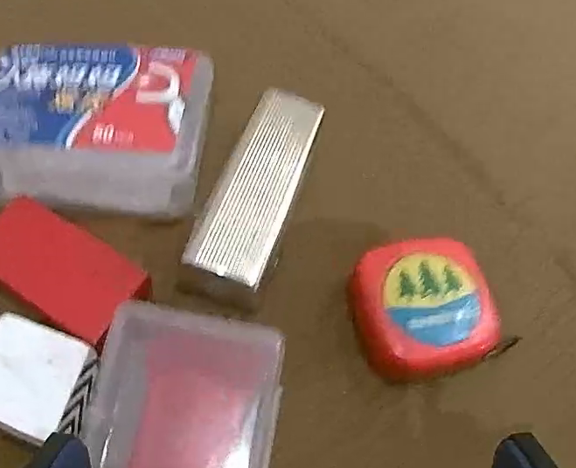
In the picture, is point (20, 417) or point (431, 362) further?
point (431, 362)

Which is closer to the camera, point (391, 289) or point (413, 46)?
point (391, 289)

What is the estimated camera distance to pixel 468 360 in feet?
0.510

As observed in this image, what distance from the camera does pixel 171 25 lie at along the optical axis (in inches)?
9.20

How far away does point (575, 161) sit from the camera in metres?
0.225

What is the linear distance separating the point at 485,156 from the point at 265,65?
10.1 centimetres

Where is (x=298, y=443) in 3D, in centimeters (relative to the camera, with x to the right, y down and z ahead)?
(0.3, 5.9, 14.5)

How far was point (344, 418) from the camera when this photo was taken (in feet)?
0.493

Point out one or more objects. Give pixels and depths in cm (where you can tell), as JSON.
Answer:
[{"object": "table", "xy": [470, 3], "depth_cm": 28.2}, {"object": "silver bar", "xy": [254, 196], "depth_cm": 16.9}, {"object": "white cube", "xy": [24, 379], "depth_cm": 12.2}, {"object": "clear case", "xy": [182, 440]}, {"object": "red tape measure", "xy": [424, 306], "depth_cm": 15.5}, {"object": "printed clear box", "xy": [86, 126]}]

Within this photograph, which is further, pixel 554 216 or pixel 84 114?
pixel 554 216

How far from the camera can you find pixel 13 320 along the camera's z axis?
129 mm

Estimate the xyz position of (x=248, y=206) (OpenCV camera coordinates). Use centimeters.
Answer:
(-1.2, -0.9, 16.6)

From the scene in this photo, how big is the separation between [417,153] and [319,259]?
0.219ft

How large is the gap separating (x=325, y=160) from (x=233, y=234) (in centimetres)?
5.8

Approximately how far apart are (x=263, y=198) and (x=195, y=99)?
4.1cm

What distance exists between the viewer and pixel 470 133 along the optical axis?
22.2 centimetres

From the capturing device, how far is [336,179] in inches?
7.77

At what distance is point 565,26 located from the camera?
11.50 inches
